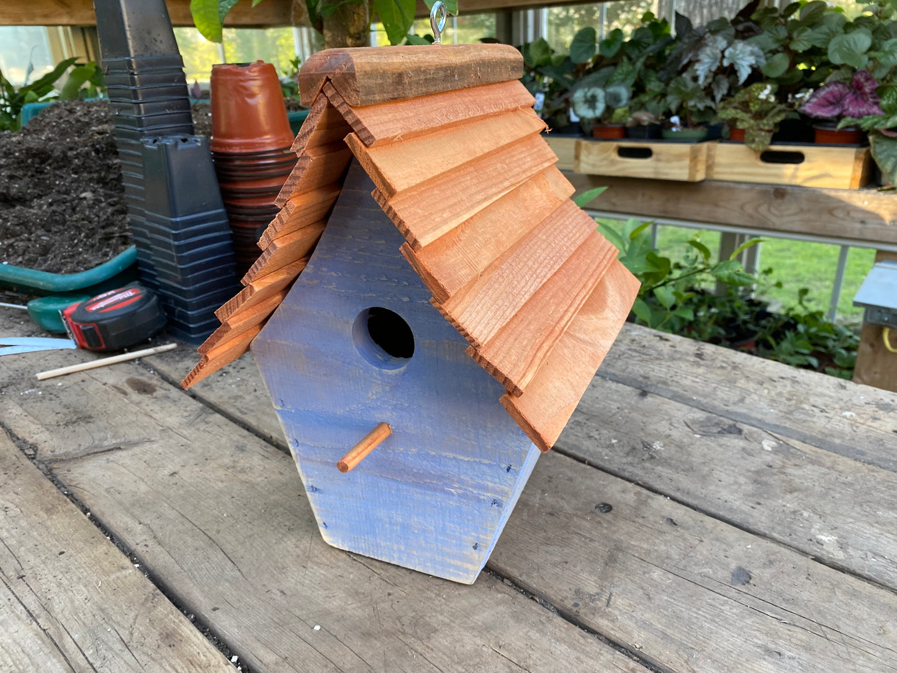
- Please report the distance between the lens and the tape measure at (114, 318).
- The estimated depth of the tape measure at (114, 318) from the camera is 28.9 inches.
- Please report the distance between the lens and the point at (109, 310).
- The estimated depth of the point at (109, 310) from the camera is 29.2 inches.
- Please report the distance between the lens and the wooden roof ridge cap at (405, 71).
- The estimated depth of the wooden roof ridge cap at (405, 71) from the camera is 16.7 inches.
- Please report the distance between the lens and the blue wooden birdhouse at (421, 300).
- The estimated depth of the blue wooden birdhouse at (421, 300) from the camera is 18.2 inches.
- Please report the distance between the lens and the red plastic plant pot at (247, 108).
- The estimated depth of the red plastic plant pot at (247, 108) from the camera is 30.3 inches.
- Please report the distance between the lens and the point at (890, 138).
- The estimated depth of the point at (890, 138) from the camera is 35.2 inches.
